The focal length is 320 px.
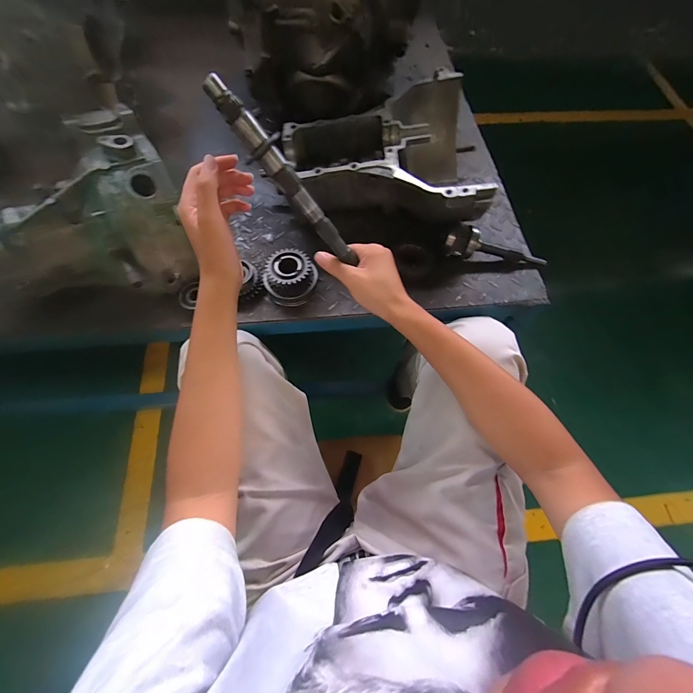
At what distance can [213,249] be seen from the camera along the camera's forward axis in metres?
0.31

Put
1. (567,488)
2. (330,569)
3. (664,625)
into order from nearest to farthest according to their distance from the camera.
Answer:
(664,625) → (567,488) → (330,569)

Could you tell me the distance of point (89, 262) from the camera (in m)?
0.46

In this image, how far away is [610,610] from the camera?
0.763 ft

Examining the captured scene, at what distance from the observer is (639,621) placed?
0.21 metres

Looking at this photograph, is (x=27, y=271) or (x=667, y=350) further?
(x=667, y=350)

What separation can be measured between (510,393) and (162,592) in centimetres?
34.8

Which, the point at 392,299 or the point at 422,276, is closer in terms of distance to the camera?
the point at 392,299

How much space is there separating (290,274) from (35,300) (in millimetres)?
352

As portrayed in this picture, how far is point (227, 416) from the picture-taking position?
354mm

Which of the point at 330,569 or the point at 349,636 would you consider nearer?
the point at 349,636

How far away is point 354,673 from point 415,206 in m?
0.54

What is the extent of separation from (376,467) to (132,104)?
0.85 m

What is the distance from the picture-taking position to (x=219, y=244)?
0.31 meters

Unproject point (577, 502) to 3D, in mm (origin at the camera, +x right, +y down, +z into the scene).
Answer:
(217, 146, 296)

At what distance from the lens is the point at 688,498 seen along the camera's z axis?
1043mm

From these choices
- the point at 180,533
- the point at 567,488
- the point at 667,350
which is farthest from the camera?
the point at 667,350

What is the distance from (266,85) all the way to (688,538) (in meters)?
1.72

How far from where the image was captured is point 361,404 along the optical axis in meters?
1.03

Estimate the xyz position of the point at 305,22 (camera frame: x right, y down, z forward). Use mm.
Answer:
(-57, -446, 436)

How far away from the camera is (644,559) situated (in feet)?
0.76

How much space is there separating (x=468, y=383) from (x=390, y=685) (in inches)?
10.08

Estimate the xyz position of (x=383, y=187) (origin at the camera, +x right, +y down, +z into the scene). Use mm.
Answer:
(56, -240, 478)
